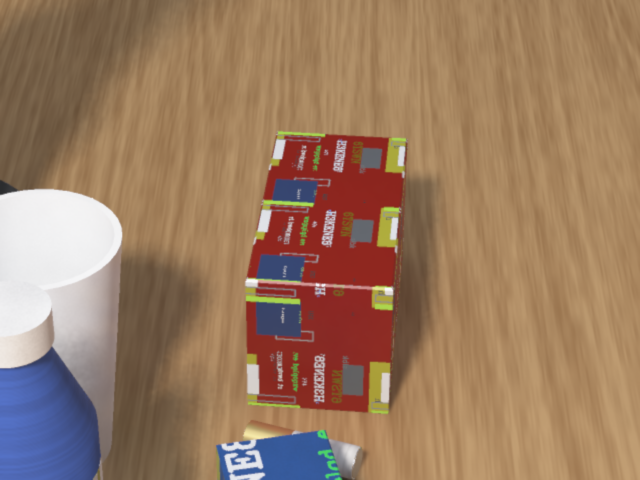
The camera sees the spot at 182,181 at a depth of 95.2 cm.
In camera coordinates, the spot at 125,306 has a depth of 86.3 cm.
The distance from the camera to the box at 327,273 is 76.9 cm.
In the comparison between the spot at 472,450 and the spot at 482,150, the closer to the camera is the spot at 472,450.
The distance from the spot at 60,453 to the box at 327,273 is 19.9 cm.
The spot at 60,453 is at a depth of 60.1 cm.
